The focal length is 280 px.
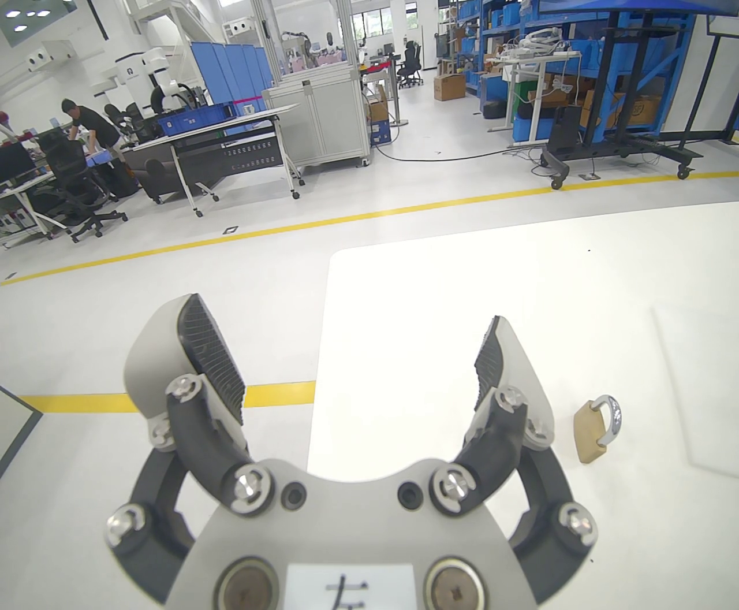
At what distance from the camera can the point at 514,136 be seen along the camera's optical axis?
275.6cm

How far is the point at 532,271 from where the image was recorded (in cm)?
39.4

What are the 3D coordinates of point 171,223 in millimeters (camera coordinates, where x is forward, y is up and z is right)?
(2736, 822, -1916)

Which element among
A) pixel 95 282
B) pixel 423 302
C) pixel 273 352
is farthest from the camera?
pixel 95 282

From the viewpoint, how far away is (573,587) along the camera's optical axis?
0.573 feet

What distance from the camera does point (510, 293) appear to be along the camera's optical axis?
1.222ft

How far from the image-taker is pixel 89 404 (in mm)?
1279

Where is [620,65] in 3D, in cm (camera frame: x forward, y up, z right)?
(173.0, 171.8, 188.1)

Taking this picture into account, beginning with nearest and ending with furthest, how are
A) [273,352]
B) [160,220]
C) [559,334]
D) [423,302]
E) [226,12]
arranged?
[559,334]
[423,302]
[273,352]
[160,220]
[226,12]

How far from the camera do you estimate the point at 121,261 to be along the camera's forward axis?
7.648 feet

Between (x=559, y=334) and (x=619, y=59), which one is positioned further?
(x=619, y=59)

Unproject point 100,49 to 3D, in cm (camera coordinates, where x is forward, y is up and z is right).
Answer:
(350.8, 374.0, -380.4)

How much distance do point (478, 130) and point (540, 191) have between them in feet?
5.623

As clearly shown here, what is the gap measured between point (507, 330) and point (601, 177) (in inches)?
108.52

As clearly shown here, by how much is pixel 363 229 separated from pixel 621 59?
2204mm

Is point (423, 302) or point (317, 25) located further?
point (317, 25)

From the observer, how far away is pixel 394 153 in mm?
3078

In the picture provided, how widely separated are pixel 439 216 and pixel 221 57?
482.5 cm

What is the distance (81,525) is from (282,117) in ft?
10.427

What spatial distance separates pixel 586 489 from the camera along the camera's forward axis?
0.702 feet

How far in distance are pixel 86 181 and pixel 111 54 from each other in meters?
2.384

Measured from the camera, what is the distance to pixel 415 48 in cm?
531.0

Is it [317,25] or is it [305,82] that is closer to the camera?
[305,82]
